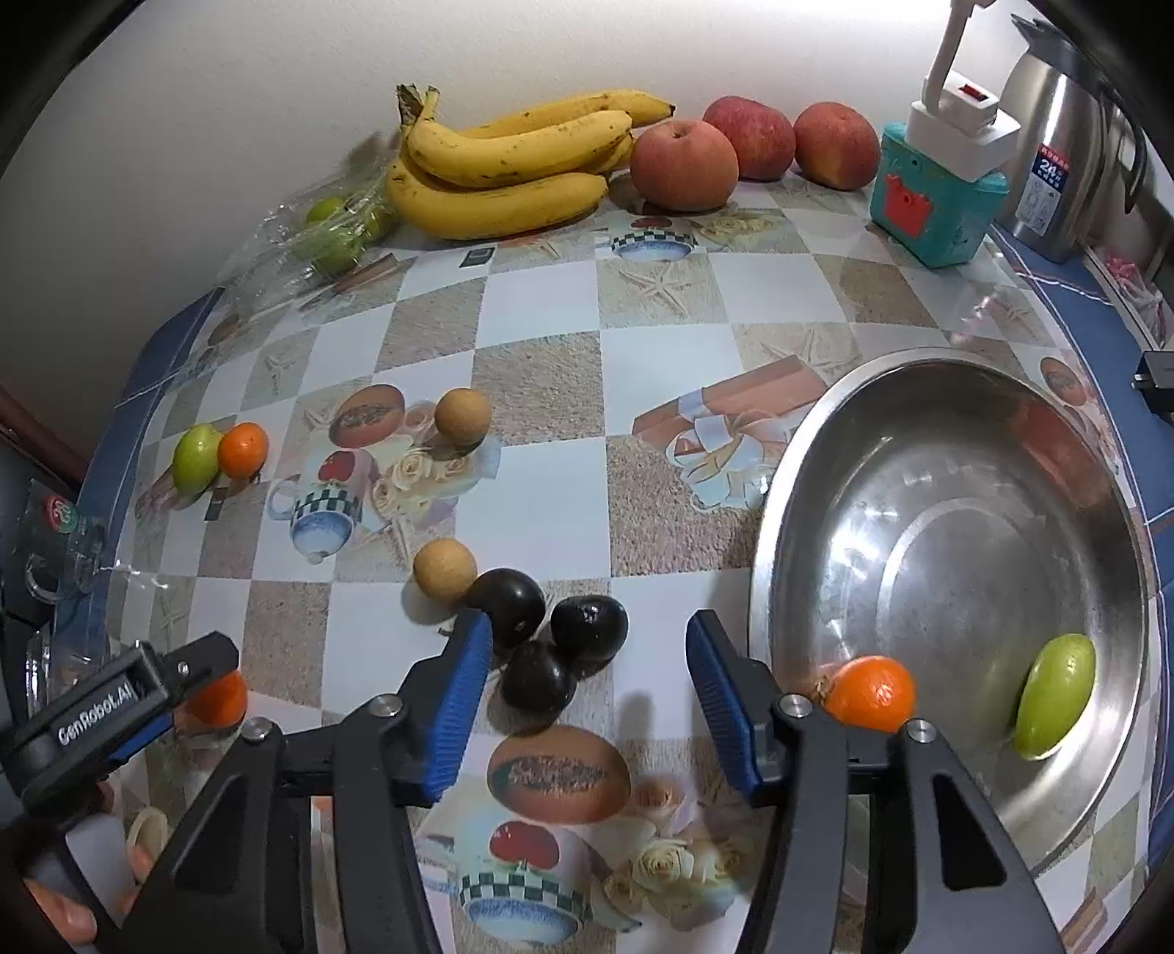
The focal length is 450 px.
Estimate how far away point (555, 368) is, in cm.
21.1
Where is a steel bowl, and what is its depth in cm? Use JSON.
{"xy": [943, 521], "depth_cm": 15.1}
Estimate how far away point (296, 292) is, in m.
0.313
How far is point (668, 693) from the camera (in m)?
0.149
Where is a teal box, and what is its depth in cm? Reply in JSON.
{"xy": [907, 197], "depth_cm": 18.5}
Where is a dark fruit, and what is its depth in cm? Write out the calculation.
Location: (503, 594)
Opposite edges: (487, 571), (529, 637)
Span in pixels = sqrt((529 - 487)**2 + (637 - 571)**2) = 78 px
True span ~ 2.8 cm
Depth = focal length * true span / span in pixels = 450 * 2.8 / 78 = 16.2 cm
